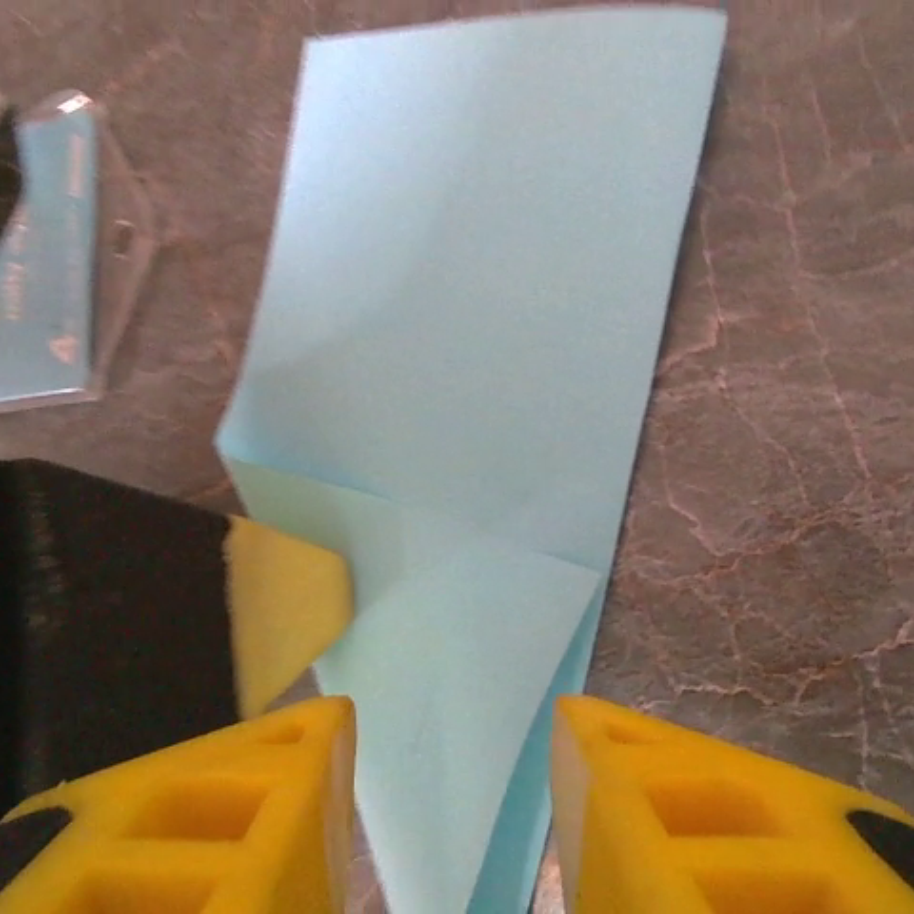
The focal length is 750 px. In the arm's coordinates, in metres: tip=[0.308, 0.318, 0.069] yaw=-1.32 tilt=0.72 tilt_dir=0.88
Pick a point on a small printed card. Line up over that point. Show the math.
Small printed card: pixel (18, 307)
Spot straight below the gripper: (581, 665)
Error right in the image ≈ -0.161 m
Error up in the image ≈ 0.088 m
Image right, in the arm's axes = (cos(yaw), sin(yaw)) = (cos(-1.32), sin(-1.32)) = (0.248, -0.969)
Image up, in the arm's axes = (-sin(yaw), cos(yaw)) = (0.969, 0.248)
Move = error right × image right + error up × image up = -0.161 × (0.248, -0.969) + 0.088 × (0.969, 0.248) = (0.045, 0.178) m
Target = tip + move = (0.308, 0.318) + (0.045, 0.178) = (0.353, 0.496) m
Distance to move = √(0.045² + 0.178²) = 0.184 m
Lined up before moving (within 0.02 m)? 0.184 ≥ 0.02, so no
